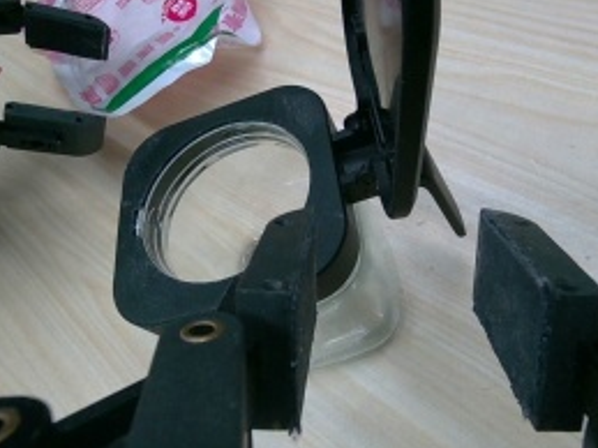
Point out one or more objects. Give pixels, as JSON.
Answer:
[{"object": "clear glass jar", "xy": [248, 227]}]

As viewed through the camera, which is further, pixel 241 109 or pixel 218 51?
pixel 218 51

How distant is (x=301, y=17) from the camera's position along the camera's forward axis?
31.1cm

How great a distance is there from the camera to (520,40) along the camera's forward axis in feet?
0.793

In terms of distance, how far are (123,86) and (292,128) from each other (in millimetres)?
144

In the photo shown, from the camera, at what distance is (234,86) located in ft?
1.001

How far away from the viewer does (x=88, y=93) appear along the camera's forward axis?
10.90 inches

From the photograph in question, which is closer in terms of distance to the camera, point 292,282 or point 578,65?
point 292,282

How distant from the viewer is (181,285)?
0.146m

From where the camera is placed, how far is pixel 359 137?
0.149 meters

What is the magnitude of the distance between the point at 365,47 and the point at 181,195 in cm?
8.4

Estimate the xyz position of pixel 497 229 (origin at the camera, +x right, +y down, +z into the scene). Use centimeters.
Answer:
(3.7, 0.1, 8.9)

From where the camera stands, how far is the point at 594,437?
0.067 meters

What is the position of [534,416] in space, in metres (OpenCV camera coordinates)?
(0.036, 0.030, 0.074)

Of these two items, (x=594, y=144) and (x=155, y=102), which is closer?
(x=594, y=144)

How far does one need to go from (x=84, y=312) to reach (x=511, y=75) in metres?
0.245

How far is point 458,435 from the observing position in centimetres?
17.5

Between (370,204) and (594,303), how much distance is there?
0.545 feet
